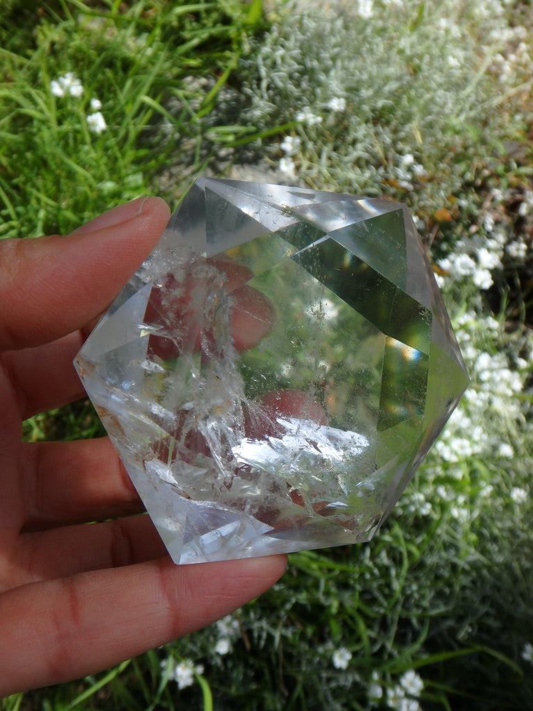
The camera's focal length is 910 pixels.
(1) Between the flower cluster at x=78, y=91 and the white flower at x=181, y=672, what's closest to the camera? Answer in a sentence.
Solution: Of the flower cluster at x=78, y=91 and the white flower at x=181, y=672, the lower depth value goes to the white flower.
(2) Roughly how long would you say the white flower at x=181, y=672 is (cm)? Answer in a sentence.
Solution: The longest measurement of the white flower at x=181, y=672 is around 1.5 cm.
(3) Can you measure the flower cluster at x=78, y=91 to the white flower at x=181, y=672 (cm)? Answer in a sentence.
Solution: The vector from the flower cluster at x=78, y=91 to the white flower at x=181, y=672 has a length of 23.8 cm.
